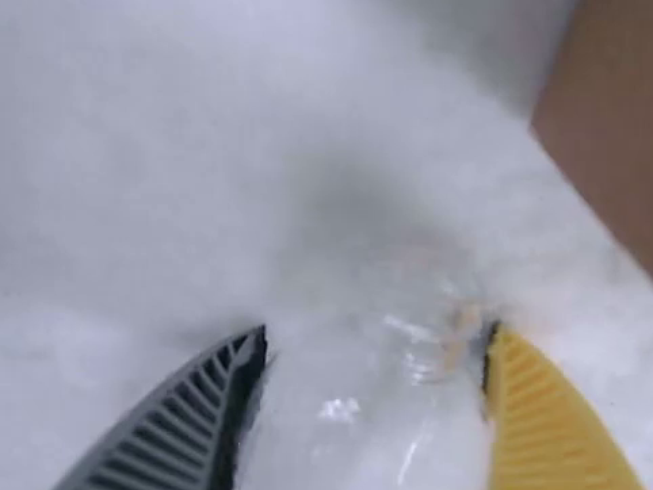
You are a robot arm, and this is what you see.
Point (62,312) has a depth from the camera of 117 millimetres.
As far as I can tell, point (152,0) is 88 millimetres from the camera.
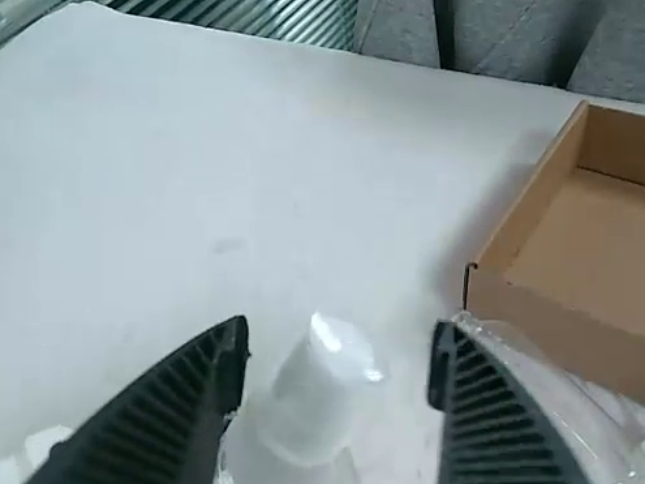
Point (474,120) has a depth from the camera of 468 millimetres.
As far as I can tell, point (282,198) is 432 millimetres from the camera.
